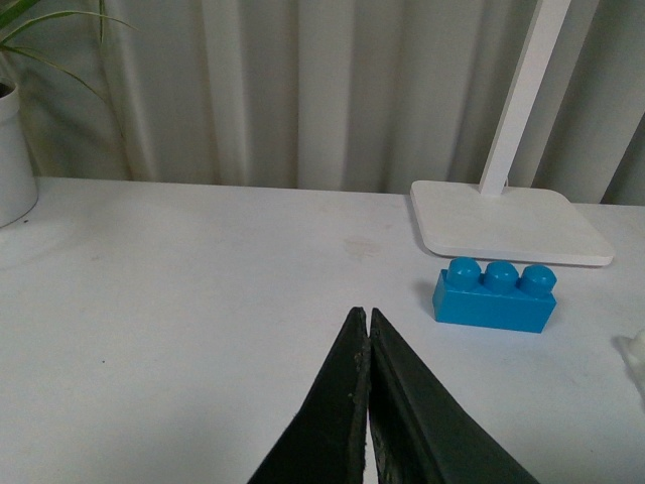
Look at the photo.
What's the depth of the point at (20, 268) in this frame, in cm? Approximately 40.3 centimeters.
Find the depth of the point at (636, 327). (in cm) That's 37.0 centimeters.
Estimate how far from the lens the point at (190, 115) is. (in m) Close to 0.591 meters.
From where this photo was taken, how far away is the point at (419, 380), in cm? Its depth is about 7.3 centimeters.
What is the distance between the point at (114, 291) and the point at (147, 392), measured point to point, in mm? approx 130 millimeters
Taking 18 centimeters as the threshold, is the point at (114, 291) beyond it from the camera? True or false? True.
